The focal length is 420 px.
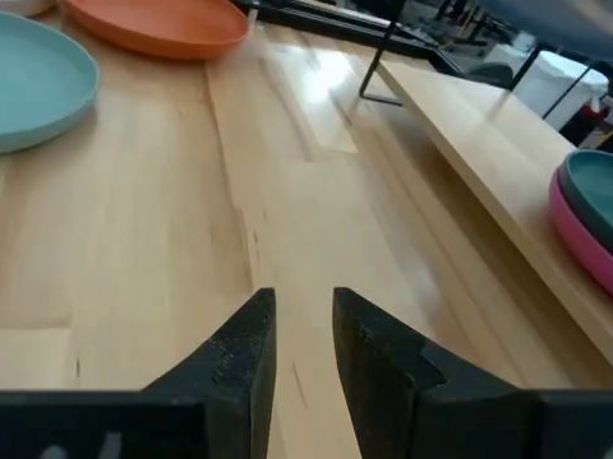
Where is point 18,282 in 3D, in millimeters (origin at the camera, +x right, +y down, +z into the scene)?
(-141, 26, 190)

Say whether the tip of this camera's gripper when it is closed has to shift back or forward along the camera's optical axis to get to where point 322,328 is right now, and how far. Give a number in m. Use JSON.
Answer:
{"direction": "forward", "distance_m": 0.128}

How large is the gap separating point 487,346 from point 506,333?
2.5 cm

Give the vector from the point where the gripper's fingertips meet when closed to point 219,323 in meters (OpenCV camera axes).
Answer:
(-0.047, 0.030, 0.105)

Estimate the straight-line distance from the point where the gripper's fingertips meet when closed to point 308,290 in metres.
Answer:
0.146

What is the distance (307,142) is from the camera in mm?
381

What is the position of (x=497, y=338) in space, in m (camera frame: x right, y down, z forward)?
(0.125, 0.072, 0.283)

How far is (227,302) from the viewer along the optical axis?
226 millimetres

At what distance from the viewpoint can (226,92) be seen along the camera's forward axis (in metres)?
0.397

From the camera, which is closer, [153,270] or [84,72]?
[153,270]

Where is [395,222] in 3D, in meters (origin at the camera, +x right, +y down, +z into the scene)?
(0.070, -0.006, 0.338)

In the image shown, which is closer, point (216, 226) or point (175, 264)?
point (175, 264)

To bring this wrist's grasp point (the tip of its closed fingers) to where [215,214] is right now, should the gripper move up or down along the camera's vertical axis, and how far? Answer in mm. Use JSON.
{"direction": "up", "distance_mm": 29}

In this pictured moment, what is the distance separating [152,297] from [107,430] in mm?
190

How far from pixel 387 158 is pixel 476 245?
117 mm

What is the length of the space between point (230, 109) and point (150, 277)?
0.210 meters

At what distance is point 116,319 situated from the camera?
0.641 feet

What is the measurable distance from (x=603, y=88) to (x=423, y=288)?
2834 mm

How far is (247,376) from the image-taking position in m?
0.063

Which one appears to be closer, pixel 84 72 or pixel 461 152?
pixel 84 72

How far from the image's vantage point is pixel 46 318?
7.20 inches

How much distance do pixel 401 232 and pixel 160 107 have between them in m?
0.224

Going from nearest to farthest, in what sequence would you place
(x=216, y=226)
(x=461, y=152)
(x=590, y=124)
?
(x=216, y=226), (x=461, y=152), (x=590, y=124)

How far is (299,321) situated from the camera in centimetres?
23.4

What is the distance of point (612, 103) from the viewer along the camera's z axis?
2.980 m

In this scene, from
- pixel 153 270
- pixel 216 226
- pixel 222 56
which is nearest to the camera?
pixel 153 270

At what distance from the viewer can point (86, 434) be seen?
33 millimetres
